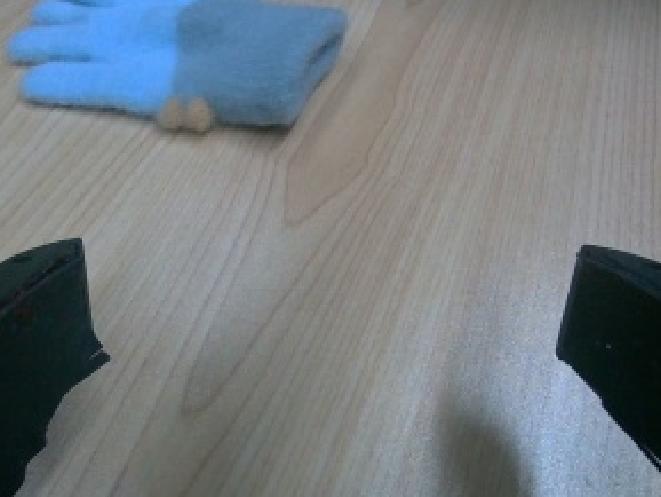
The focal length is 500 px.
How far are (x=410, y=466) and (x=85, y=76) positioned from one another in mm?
161

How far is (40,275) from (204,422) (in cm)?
5.4

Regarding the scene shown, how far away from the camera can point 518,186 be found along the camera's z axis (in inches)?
6.10

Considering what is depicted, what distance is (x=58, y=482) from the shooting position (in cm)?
9.9

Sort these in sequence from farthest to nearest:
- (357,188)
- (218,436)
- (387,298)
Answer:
(357,188) > (387,298) > (218,436)

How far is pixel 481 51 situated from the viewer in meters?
0.20

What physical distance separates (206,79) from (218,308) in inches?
3.14

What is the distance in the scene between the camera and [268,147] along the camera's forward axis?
0.527 feet

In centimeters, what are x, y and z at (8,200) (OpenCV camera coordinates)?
(-9.9, -1.5, 14.3)

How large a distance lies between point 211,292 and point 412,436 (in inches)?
2.35

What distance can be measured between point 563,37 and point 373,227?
0.411 ft

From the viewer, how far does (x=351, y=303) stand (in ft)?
0.42

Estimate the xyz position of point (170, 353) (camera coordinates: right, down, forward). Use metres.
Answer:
(-0.039, 0.026, 0.117)

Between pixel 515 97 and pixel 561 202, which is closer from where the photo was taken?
pixel 561 202

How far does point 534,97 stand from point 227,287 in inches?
5.01

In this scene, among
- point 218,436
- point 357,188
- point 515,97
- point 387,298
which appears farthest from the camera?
point 515,97

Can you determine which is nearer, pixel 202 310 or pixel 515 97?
pixel 202 310

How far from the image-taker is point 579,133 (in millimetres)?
170

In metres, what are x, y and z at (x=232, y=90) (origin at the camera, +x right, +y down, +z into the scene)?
(-0.032, -0.050, 0.156)

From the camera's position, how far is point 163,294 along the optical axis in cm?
12.7

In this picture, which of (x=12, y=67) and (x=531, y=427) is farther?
(x=12, y=67)

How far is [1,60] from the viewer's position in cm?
18.4

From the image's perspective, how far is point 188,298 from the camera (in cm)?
12.6
